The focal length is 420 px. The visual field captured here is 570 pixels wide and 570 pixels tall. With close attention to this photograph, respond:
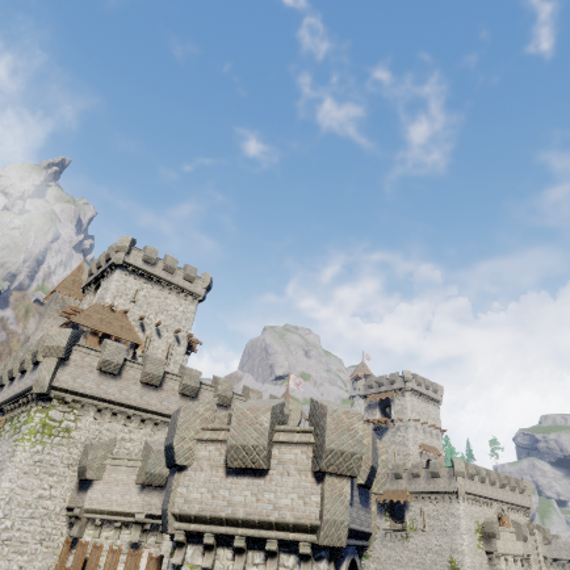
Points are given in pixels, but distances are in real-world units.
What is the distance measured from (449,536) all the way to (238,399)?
124 ft

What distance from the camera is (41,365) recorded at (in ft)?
89.6

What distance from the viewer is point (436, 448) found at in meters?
73.0

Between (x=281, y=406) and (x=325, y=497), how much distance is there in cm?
327

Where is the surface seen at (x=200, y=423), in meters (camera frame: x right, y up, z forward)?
(-2.86, -4.73, 15.33)

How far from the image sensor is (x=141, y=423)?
3019 centimetres

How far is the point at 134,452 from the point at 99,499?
4661mm

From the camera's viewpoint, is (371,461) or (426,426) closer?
(371,461)

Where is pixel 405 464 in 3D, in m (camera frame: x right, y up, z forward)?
(17.58, -25.71, 62.71)

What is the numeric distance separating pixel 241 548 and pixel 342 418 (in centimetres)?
462

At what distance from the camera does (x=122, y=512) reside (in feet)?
80.4

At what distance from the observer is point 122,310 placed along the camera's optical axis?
44.4 m

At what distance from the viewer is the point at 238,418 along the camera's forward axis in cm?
1441

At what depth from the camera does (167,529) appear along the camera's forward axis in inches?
551

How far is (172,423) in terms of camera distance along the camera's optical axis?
15.7 metres

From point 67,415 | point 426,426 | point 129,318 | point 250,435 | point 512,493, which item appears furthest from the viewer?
point 426,426

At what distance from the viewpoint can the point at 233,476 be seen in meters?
14.1

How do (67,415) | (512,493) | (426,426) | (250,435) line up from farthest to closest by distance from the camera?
1. (426,426)
2. (512,493)
3. (67,415)
4. (250,435)

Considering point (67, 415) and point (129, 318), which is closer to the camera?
point (67, 415)

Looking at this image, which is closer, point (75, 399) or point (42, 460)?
point (42, 460)

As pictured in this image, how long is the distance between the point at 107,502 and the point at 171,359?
22034 millimetres

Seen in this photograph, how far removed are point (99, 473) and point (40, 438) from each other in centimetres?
428

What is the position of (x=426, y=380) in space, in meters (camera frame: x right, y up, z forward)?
(25.53, -16.96, 75.99)
